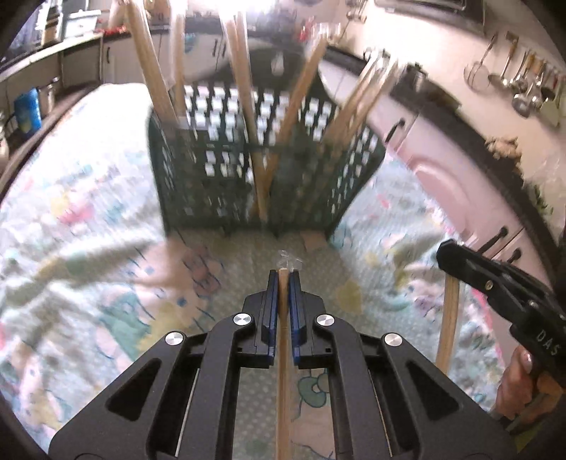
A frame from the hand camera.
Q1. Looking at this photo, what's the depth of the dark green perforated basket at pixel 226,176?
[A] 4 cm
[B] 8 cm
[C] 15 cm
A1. [C]

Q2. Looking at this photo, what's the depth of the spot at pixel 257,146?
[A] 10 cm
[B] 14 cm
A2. [B]

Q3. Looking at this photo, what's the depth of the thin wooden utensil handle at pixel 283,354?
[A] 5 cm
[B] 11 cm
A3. [B]

